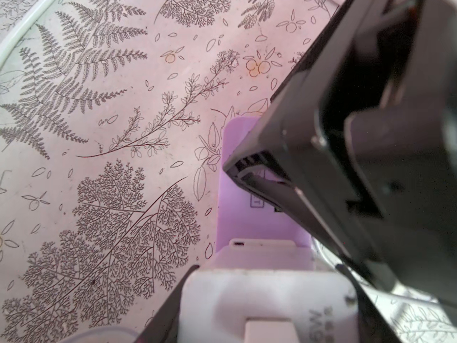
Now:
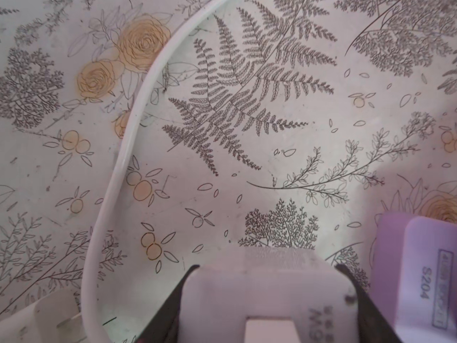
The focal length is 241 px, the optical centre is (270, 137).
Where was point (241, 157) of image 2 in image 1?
[69, 136]
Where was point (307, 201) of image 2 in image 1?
[132, 156]
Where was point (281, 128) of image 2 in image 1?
[103, 101]
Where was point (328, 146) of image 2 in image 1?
[146, 103]
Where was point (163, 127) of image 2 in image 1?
out of view
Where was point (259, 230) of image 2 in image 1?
[91, 195]
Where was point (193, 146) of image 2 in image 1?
[25, 140]
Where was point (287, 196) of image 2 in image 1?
[113, 158]
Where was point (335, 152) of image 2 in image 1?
[153, 107]
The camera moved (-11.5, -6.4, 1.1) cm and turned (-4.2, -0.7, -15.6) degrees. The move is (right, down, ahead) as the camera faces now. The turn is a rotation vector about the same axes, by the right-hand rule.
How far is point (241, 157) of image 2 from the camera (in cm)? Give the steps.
Match in image 1: (69, 136)
Lens distortion: small
Without the rotation = (69, 136) rotated by (4.2, 0.7, 15.6) degrees = (82, 65)
Disparity in x = 82 - 241 = -159 px
Pixels from centre = 82 - 270 = -188 px
Depth = (focal length × move right - pixels from centre × move ahead) / disparity = (241 × (-11.5) - (-188) × 1.1) / (-159) = (-2771.5 - (-206.8)) / (-159) = -2564.7 / (-159) = 16.1 cm
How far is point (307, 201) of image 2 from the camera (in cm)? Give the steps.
Match in image 1: (132, 156)
Lens distortion: small
Without the rotation = (132, 156) rotated by (4.2, 0.7, 15.6) degrees = (138, 101)
Disparity in x = 138 - 307 = -169 px
Pixels from centre = 138 - 270 = -132 px
Depth = (focal length × move right - pixels from centre × move ahead) / disparity = (241 × (-11.5) - (-132) × 1.1) / (-169) = (-2771.5 - (-145.2)) / (-169) = -2626.3 / (-169) = 15.5 cm
